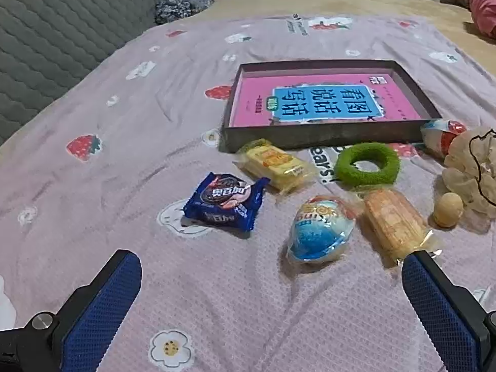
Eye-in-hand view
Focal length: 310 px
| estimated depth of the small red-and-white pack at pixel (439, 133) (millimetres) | 355 |
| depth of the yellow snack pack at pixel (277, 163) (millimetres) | 345 |
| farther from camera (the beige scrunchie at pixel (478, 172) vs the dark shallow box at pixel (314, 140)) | dark shallow box |
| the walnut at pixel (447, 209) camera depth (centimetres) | 26.5 |
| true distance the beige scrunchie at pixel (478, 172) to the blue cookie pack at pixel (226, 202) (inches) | 10.2 |
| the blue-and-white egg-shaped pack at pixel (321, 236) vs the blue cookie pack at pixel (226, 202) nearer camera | blue-and-white egg-shaped pack |
